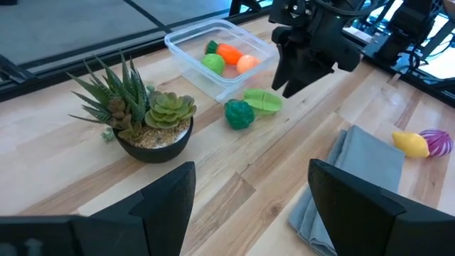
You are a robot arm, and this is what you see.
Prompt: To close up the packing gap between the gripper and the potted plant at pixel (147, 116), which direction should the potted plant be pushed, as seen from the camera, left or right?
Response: right

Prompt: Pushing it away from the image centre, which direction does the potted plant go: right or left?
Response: left

